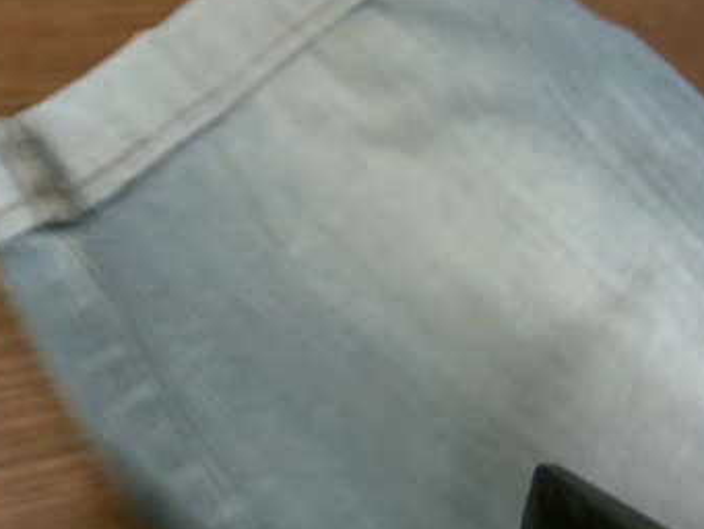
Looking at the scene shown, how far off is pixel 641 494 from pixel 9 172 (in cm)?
18.4

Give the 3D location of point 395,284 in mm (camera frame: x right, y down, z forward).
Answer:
(11, 5, 192)

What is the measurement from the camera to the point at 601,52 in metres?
0.254

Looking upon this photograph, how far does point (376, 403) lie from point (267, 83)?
100mm

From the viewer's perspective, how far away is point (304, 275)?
0.184m

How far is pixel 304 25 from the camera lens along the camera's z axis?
21.4 cm

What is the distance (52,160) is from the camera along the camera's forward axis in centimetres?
17.1

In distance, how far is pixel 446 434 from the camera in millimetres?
180

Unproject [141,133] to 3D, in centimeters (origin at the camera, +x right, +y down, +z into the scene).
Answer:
(-6.0, -3.7, 18.3)

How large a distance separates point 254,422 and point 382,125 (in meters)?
0.100

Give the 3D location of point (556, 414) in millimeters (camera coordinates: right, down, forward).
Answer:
(54, 41, 193)

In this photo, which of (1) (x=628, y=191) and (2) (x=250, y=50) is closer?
(2) (x=250, y=50)

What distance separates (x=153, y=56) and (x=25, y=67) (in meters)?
0.037

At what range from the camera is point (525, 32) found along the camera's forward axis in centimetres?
24.5

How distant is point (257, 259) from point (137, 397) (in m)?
0.049

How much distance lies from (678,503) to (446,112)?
12.8cm

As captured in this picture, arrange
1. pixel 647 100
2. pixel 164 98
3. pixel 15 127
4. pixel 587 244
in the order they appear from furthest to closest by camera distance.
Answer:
pixel 647 100 > pixel 587 244 > pixel 164 98 > pixel 15 127

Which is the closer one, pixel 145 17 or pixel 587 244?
pixel 145 17

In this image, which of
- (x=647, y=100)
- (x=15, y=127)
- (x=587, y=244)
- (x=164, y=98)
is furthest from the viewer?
(x=647, y=100)

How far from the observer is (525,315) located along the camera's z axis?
0.202 metres

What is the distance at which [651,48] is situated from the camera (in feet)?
0.864

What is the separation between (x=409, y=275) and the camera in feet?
0.638

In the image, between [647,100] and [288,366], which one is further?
[647,100]
